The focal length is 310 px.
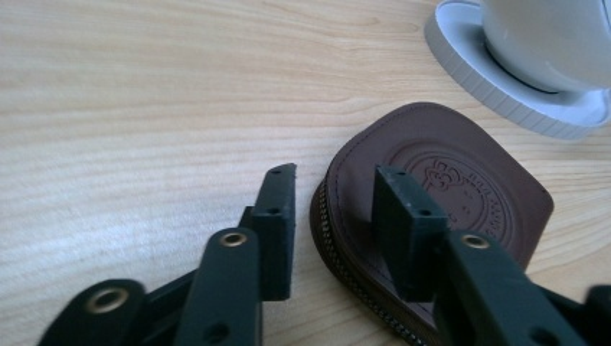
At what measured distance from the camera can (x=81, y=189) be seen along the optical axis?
11.3 centimetres

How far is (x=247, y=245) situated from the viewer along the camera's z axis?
68mm

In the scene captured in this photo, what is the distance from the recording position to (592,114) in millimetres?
249

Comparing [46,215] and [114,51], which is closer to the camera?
[46,215]

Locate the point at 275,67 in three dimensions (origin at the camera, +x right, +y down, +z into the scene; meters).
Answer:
(-0.018, -0.063, 0.184)

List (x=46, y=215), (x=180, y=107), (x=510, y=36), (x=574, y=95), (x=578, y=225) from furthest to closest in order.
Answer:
(x=574, y=95) → (x=510, y=36) → (x=578, y=225) → (x=180, y=107) → (x=46, y=215)

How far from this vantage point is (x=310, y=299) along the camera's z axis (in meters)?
0.117

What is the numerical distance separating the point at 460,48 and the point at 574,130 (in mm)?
105

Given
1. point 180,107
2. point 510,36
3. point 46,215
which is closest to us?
point 46,215

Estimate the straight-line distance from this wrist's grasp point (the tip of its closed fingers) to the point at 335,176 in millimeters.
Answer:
8

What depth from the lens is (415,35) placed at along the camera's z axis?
0.868ft

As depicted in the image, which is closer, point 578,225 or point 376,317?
point 376,317

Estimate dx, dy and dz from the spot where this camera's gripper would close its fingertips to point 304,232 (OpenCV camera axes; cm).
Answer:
(-1.0, 1.7, 1.7)

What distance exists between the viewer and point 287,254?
0.078 meters

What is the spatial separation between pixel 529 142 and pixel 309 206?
0.184m

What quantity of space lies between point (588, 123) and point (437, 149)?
0.186 metres

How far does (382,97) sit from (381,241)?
12.3 cm

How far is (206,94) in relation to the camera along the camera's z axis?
0.513 ft

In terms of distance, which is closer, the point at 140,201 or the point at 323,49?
the point at 140,201

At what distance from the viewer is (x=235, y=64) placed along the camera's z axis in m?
0.175

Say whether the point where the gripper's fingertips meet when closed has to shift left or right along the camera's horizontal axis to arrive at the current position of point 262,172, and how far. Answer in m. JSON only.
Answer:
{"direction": "left", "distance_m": 0.029}

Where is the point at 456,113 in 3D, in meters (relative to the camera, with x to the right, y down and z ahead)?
(0.077, -0.031, 0.161)

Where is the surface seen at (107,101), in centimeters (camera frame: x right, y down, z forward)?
(-8.7, -3.2, 13.6)

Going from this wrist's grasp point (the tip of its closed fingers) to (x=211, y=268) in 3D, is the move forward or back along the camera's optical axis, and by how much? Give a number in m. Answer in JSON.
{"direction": "back", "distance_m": 0.053}

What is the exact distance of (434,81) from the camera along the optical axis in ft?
0.757

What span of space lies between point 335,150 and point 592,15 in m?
0.170

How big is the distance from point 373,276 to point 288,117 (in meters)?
0.094
